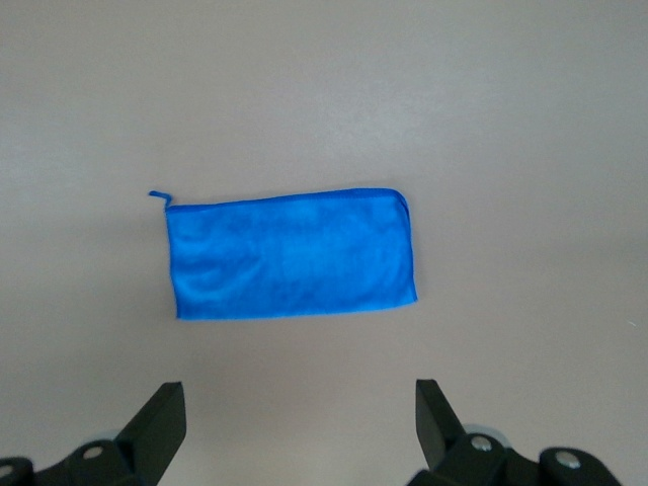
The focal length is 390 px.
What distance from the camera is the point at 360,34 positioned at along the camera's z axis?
427 millimetres

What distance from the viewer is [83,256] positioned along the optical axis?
477mm

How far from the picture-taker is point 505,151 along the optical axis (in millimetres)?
453

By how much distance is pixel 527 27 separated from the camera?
0.426 meters

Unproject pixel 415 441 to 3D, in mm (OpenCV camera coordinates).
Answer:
(121, 268, 529)

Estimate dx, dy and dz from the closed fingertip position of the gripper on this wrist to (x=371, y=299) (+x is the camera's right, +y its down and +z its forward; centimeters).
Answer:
(6.6, 0.8, 32.3)

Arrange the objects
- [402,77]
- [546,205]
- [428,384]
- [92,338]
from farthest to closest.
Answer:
[92,338], [546,205], [402,77], [428,384]

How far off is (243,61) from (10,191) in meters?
0.316

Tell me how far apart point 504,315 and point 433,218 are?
0.157 meters

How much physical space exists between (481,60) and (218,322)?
43.9 cm

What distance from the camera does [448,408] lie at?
0.408 feet

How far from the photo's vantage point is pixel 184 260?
0.479 m

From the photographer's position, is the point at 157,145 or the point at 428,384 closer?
the point at 428,384

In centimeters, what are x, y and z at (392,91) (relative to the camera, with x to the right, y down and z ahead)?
(7.4, -17.2, 43.9)

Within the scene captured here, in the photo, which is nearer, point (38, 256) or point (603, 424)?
point (38, 256)

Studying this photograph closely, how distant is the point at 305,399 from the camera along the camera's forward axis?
0.517 metres

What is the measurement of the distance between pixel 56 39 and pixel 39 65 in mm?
34

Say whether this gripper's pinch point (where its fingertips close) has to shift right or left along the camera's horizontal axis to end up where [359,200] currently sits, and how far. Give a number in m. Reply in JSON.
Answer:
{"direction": "right", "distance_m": 0.050}

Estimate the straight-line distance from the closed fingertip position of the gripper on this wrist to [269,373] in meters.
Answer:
0.367

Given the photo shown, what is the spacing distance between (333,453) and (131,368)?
0.962 feet

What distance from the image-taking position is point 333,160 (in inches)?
17.95

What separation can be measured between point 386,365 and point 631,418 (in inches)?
13.53

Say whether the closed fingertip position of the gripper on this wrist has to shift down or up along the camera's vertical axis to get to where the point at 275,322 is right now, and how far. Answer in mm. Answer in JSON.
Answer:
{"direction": "down", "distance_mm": 39}

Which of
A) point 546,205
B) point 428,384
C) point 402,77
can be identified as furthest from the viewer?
point 546,205

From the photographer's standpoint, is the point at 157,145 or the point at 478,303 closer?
the point at 157,145

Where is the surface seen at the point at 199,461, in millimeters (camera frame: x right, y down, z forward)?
(-174, 298, 534)

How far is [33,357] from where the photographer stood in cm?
50.3
